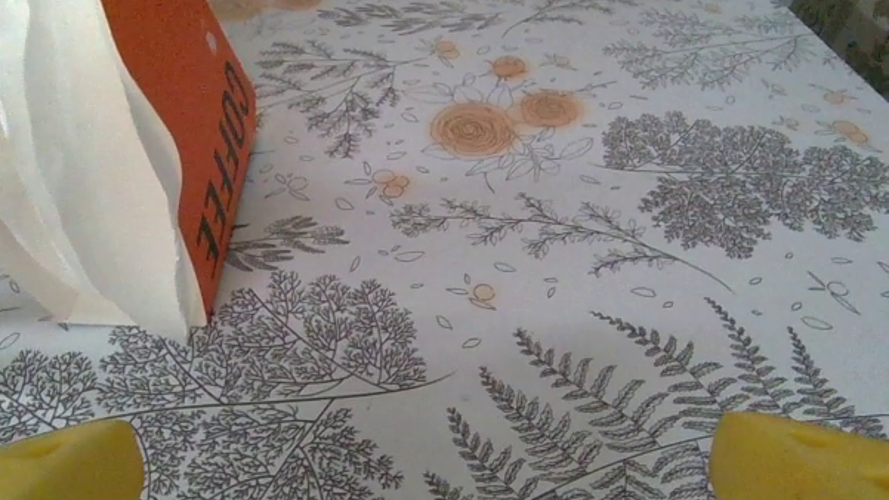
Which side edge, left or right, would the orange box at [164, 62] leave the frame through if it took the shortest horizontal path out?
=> left
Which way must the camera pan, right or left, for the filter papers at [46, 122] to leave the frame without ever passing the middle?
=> right
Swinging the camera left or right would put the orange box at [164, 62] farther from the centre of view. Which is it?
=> right
